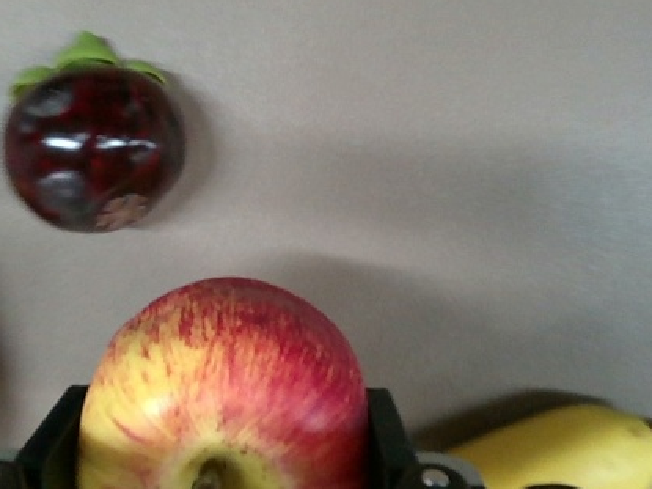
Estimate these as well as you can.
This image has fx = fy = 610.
### Quick sanity check: pixel (19, 109) more than 10 centimeters out from the camera? Reply YES or NO.
YES

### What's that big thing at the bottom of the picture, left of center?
A red and yellow apple

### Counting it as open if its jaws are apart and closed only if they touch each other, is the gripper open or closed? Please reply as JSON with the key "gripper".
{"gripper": "open"}

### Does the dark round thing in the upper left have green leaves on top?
Yes, it does

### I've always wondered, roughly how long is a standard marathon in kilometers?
A standard marathon is about 42.2 kilometers long.

